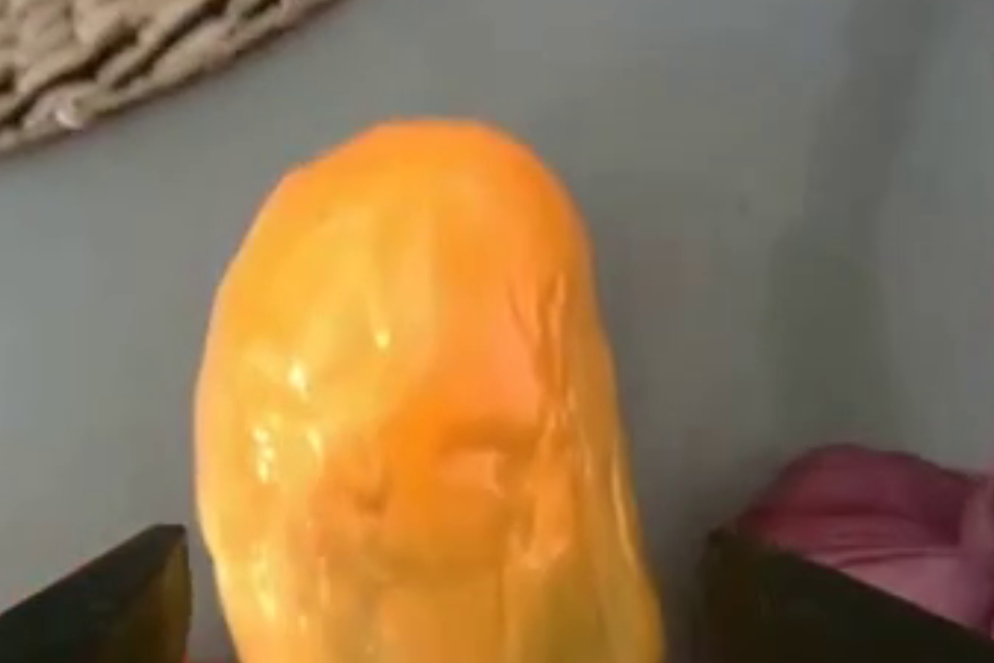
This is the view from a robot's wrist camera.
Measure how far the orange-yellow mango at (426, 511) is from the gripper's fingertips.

0.8 cm, roughly.

